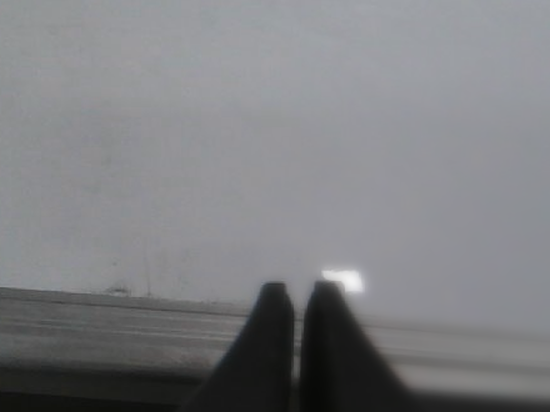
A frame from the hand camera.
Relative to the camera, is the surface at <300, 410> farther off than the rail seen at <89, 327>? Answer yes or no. no
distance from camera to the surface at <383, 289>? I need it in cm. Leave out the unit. 17.4
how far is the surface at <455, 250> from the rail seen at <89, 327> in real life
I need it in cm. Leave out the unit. 10.3
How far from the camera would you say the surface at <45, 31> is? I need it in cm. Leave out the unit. 17.5
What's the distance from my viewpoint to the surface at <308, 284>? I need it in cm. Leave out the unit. 17.3
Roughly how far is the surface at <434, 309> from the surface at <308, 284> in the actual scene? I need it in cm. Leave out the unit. 3.6
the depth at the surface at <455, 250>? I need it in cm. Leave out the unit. 17.5
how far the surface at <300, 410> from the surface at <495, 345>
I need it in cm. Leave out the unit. 8.0
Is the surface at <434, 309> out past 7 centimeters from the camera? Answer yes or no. yes
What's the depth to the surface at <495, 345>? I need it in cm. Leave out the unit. 17.0
